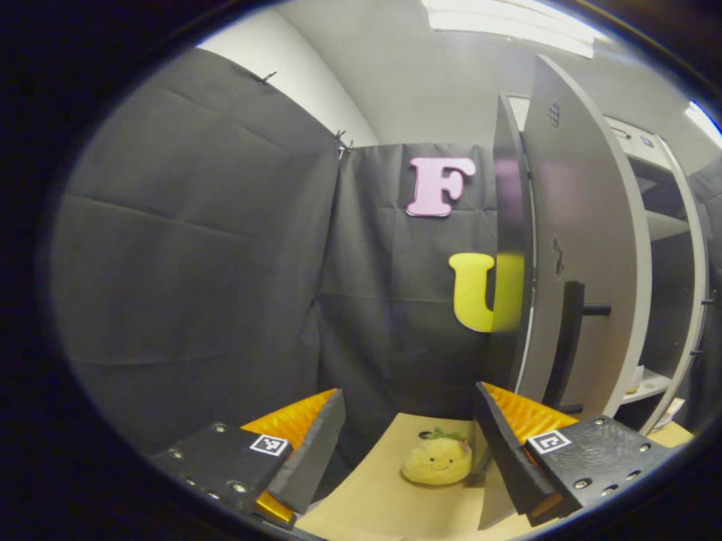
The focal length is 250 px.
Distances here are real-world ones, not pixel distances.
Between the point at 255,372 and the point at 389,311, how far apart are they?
586 mm

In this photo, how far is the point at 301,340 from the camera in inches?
35.86

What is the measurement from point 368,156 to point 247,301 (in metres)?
0.940

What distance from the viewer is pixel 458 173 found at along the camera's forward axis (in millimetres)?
912

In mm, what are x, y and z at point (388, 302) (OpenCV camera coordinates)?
(109, 147, 956)

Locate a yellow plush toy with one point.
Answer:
(437, 460)

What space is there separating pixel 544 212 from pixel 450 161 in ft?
2.638

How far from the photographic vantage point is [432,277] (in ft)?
2.974

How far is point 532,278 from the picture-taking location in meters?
0.312

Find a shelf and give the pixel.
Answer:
(665, 224)

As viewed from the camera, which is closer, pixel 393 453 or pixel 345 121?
pixel 393 453

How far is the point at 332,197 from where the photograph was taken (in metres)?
1.093

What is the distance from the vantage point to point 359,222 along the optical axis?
3.409 feet

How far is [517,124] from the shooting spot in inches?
13.10

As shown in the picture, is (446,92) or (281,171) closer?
(281,171)

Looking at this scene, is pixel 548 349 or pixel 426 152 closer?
pixel 548 349

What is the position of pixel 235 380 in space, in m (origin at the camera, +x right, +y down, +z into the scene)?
(-0.421, 0.386, 0.618)

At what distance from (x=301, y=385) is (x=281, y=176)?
92.3 centimetres

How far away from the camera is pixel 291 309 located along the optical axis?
875 millimetres
